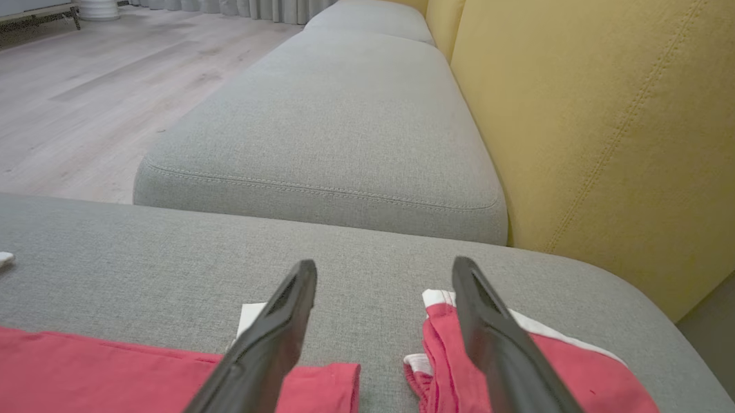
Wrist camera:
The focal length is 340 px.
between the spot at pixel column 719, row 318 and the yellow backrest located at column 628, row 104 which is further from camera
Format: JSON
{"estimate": "spot at pixel column 719, row 318"}
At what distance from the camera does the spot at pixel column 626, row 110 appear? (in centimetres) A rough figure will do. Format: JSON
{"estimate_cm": 36}
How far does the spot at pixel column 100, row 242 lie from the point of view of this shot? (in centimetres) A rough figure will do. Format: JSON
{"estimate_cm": 29}
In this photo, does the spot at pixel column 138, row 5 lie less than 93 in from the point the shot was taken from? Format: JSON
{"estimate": false}
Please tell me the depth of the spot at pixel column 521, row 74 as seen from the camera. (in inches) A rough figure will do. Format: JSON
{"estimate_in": 24}
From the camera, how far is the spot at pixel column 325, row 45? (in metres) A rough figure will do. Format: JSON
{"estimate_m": 1.02}
